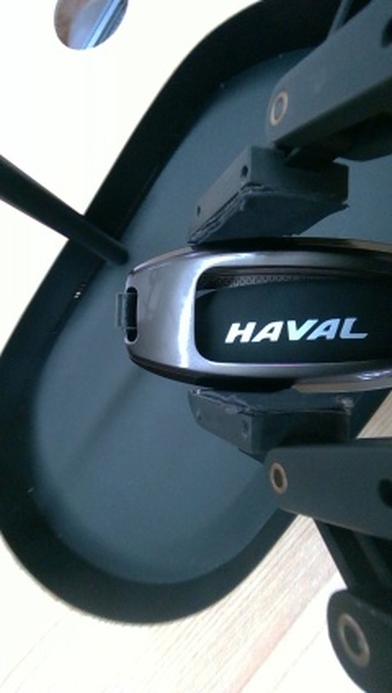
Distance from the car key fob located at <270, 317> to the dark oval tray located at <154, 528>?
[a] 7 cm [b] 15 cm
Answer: [b] 15 cm
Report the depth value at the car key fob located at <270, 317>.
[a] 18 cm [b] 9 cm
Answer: [b] 9 cm
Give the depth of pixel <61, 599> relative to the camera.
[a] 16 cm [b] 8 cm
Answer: [a] 16 cm
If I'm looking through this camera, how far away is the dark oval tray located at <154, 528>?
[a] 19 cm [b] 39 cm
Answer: [a] 19 cm
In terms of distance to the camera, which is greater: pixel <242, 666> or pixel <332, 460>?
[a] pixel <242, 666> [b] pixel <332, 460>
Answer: [a] pixel <242, 666>
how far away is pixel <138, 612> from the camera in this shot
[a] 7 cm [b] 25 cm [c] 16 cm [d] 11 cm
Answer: [c] 16 cm
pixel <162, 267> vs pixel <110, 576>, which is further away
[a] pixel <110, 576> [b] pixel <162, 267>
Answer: [a] pixel <110, 576>
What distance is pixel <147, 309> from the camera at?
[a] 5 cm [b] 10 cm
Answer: [b] 10 cm
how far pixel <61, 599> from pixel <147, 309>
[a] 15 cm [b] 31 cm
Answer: [a] 15 cm
